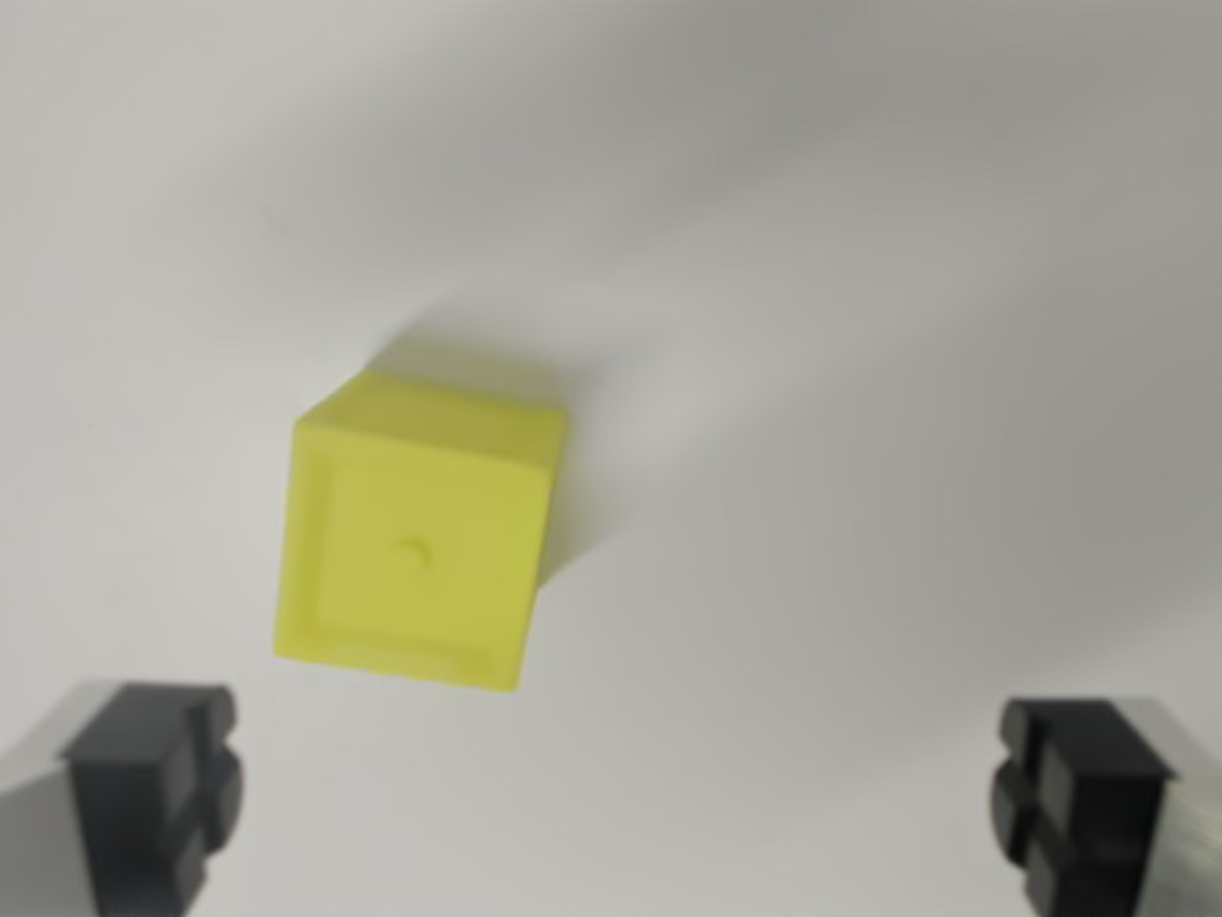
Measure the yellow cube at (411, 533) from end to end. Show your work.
Actual span ≈ 7.3 cm
Edges: (387, 670), (437, 386)
Span in the image = √((437 − 387)² + (670 − 386)²) = 288 px
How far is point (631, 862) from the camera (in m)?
0.294
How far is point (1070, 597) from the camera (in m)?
0.268
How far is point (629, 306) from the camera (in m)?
0.246
